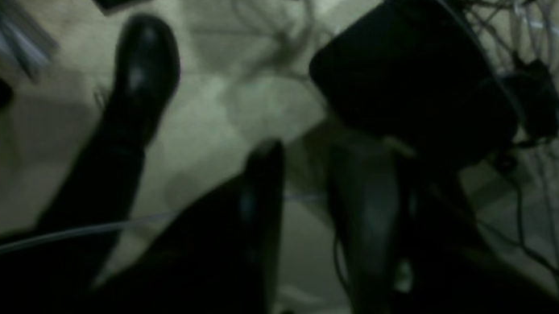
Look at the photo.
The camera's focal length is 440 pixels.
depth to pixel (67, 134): 392 millimetres
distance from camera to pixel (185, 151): 391 millimetres
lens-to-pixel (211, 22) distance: 320 millimetres
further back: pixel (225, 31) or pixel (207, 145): Pixel (207, 145)
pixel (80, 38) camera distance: 338 millimetres
